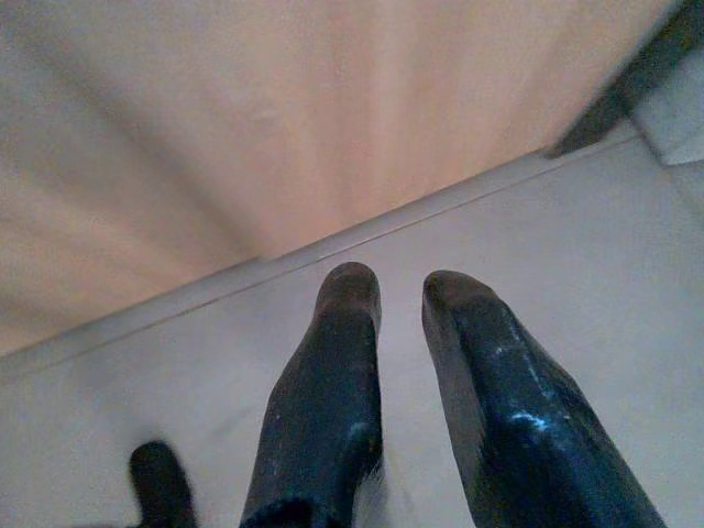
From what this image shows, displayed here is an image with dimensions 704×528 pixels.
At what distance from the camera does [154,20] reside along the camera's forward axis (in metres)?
0.228

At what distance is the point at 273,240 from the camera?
1.967 ft

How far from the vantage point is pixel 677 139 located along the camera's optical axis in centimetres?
68.1

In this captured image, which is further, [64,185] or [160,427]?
[160,427]

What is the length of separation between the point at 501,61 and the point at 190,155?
28.3 cm

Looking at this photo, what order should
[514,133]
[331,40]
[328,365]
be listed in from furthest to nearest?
[514,133] → [331,40] → [328,365]

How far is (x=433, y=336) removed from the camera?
94 millimetres

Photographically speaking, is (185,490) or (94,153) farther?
(185,490)

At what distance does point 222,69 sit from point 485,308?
0.263 meters

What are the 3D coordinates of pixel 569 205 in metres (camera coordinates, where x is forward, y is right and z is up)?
(0.713, 0.347, 0.089)

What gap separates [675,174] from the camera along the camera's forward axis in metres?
0.726

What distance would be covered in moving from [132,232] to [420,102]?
1.016 feet

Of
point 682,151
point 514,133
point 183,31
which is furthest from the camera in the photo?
point 682,151

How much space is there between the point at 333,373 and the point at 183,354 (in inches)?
26.34

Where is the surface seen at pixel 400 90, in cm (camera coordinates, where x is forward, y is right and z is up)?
(37.8, 4.0, 14.5)

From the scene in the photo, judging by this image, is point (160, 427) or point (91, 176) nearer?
point (91, 176)

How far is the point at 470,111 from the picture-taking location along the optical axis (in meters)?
0.468

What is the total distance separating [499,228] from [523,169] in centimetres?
10.9

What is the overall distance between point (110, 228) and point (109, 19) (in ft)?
0.807

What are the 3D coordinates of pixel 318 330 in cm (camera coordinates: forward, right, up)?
(7.2, -0.6, -1.1)

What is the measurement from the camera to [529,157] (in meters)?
0.725

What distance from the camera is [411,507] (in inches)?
24.10

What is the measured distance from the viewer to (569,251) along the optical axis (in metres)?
0.699
